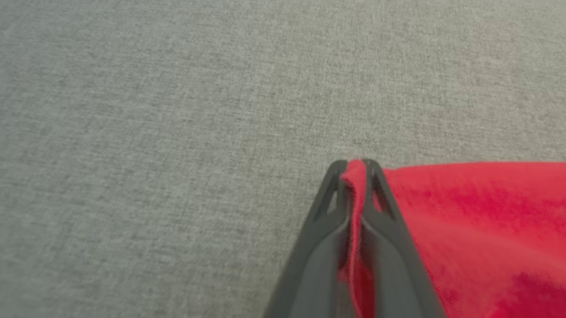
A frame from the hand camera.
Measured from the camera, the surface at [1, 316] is 10 centimeters away.
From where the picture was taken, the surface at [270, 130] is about 12 centimeters away.
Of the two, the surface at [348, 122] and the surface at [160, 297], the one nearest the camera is the surface at [160, 297].
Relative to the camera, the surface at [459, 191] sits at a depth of 11 centimeters.
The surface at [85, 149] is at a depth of 12 centimeters.
